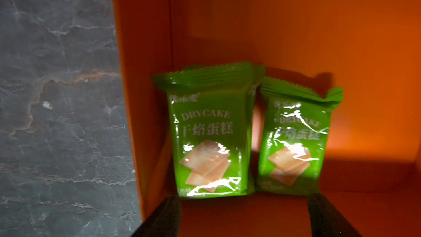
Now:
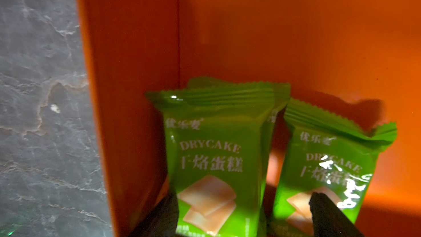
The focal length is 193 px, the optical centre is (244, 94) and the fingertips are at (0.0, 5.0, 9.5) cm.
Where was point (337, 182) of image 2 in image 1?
[304, 138]
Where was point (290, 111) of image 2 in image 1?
[265, 87]
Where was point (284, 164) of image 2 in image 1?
[263, 129]
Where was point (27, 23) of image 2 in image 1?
[18, 26]
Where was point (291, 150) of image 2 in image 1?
[268, 116]
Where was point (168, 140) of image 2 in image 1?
[171, 115]
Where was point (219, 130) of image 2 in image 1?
[213, 100]
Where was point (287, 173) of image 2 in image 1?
[267, 136]
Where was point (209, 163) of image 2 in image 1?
[206, 129]
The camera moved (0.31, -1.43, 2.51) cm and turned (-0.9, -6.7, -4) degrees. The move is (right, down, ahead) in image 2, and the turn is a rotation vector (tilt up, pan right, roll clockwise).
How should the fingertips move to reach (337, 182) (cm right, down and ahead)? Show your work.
Match in image 1: (304, 138)
Lens distortion: small
With the camera's turn undone = (304, 138) rotated by (0.9, 6.7, 4) degrees = (326, 142)
Shift in y = 142 - 182 = -40 px
Pixels from centre = 142 - 94 = 48 px
Depth = (focal length × move down - pixels from centre × move ahead) / shift = (193 × (-1.43) - 48 × 2.51) / (-40) = (-275.99 - 120.48) / (-40) = -396.47 / (-40) = 9.9 cm
Right of the camera ≈ 4.7 cm
Down from the camera ≈ 4.2 cm
Offset = (right, down, depth) - fingertips = (4.7, 4.2, 9.9) - (0.0, 5.0, 9.5) = (4.7, -0.8, 0.4) cm
If I closed now, would that point be between the fingertips? maybe
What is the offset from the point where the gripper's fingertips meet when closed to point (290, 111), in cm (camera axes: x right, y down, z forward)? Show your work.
Match in image 1: (265, 87)
Lens distortion: small
With the camera's turn undone = (265, 87) rotated by (0.9, 6.7, 4) degrees = (289, 86)
Shift in y = 86 - 111 = -25 px
Pixels from centre = 86 - 94 = -8 px
Depth = (focal length × move down - pixels from centre × move ahead) / shift = (193 × (-1.43) - (-8) × 2.51) / (-25) = (-275.99 - (-20.08)) / (-25) = -255.91 / (-25) = 10.2 cm
Right of the camera = (x - centre x) × depth / focal length = (290 - 244) × 10.2 / 193 = 2.4 cm
Down from the camera = (y - centre y) × depth / focal length = (111 - 94) × 10.2 / 193 = 0.9 cm
Offset = (right, down, depth) - fingertips = (2.4, 0.9, 10.2) - (0.0, 5.0, 9.5) = (2.4, -4.1, 0.7) cm
If I closed now, would that point be between the fingertips? no
